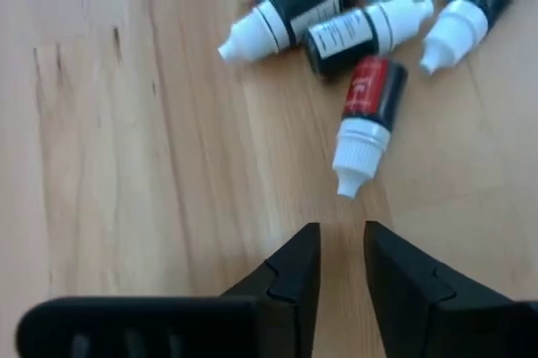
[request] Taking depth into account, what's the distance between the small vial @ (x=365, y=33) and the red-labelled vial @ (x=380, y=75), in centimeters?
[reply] 1.6 centimeters
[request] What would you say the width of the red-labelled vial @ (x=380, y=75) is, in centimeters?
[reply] 1.7 centimeters
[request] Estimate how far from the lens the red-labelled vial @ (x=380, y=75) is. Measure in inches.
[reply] 4.2 inches
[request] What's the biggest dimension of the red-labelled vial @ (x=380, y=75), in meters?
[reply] 0.048 meters
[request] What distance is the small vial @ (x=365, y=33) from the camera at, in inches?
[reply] 4.3 inches
